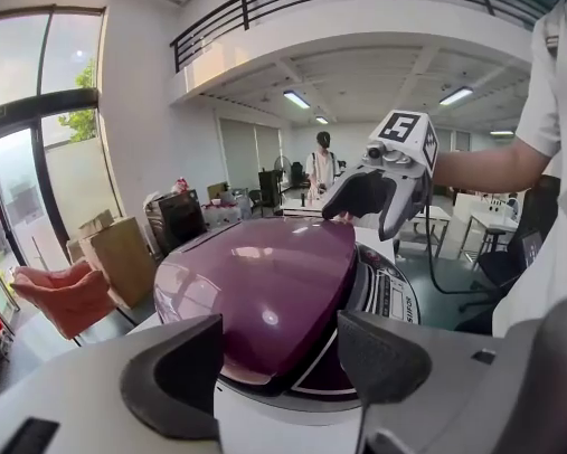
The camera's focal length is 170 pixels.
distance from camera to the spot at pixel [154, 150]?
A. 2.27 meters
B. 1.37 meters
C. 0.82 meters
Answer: A
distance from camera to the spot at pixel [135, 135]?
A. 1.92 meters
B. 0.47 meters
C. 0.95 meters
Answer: A
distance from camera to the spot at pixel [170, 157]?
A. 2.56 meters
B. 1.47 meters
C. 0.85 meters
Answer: A
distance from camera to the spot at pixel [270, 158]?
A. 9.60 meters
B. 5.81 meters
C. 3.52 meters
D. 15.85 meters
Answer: B
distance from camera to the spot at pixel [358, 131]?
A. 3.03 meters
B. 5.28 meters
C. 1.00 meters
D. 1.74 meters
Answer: B
